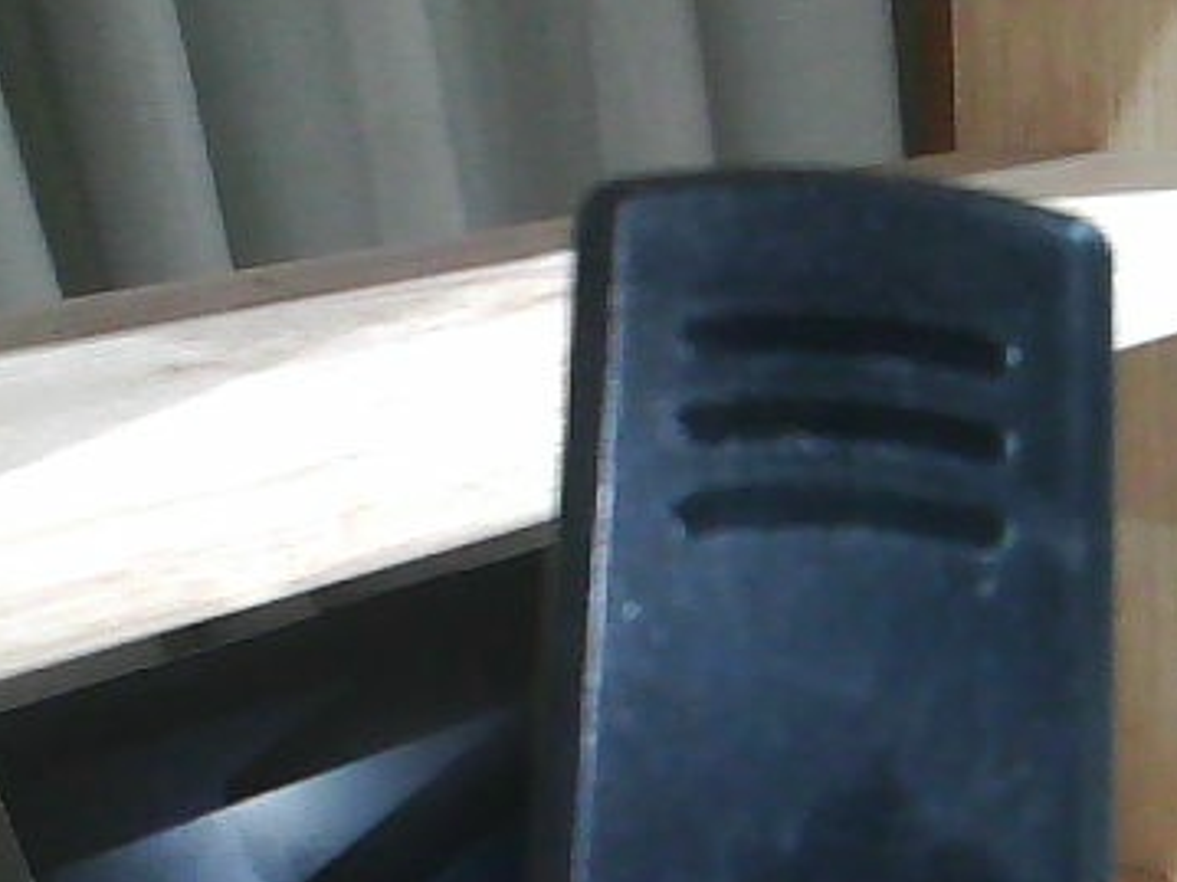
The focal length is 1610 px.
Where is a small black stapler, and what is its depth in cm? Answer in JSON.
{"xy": [814, 722], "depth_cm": 8.8}
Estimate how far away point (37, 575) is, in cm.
23.5
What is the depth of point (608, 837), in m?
0.086
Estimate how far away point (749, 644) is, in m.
0.088
